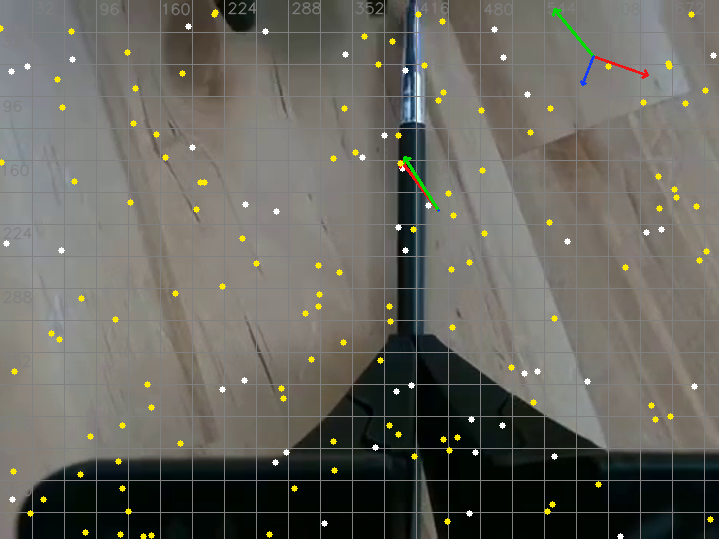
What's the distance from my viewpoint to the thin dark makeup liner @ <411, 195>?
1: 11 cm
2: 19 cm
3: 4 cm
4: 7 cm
1
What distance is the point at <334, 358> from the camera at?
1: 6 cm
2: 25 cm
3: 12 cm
3
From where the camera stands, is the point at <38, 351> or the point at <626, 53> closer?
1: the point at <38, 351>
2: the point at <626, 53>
2
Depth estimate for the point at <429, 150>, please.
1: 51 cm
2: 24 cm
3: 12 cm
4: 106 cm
3
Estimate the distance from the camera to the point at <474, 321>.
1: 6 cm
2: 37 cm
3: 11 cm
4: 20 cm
3
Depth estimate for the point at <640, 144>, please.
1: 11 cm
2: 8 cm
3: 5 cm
1
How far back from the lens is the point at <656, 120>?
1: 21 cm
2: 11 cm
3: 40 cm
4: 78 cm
2
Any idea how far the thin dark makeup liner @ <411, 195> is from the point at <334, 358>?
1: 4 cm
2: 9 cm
1
